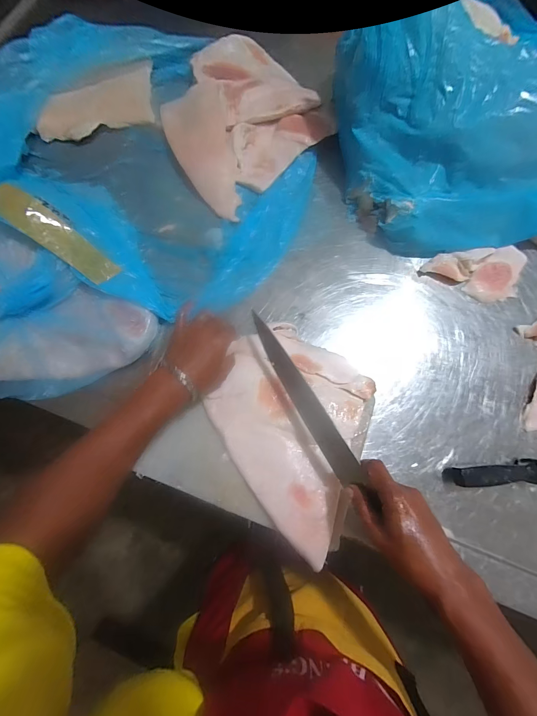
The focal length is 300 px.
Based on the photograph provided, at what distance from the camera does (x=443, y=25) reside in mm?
417

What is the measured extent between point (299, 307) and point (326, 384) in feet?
0.493

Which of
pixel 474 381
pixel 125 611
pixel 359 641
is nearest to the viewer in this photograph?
pixel 359 641

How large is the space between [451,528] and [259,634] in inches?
11.86

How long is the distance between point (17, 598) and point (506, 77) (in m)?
0.793

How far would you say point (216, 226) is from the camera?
56.5 centimetres

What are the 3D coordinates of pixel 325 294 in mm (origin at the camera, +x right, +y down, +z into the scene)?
(100, -112, 539)

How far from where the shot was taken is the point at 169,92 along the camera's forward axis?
2.088ft

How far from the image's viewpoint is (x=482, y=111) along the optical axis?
43.7cm

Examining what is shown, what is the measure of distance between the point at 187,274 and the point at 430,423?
1.558 feet

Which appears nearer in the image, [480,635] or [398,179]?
[480,635]

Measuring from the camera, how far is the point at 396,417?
49.1cm

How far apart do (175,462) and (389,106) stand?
0.639 meters

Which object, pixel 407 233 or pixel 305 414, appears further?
pixel 407 233

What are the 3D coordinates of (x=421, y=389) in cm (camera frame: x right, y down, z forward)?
(25.1, 5.1, 49.8)

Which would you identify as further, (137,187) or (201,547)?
(201,547)

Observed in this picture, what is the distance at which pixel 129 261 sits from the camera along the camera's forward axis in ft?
1.698

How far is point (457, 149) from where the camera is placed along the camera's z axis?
465 millimetres

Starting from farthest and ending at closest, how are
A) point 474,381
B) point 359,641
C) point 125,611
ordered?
point 125,611 → point 474,381 → point 359,641

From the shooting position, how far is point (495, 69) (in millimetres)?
424

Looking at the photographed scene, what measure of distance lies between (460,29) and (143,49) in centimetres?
57.8

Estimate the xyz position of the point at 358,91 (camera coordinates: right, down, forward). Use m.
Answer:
(0.142, -0.420, 0.479)

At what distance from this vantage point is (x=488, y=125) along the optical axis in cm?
44.2
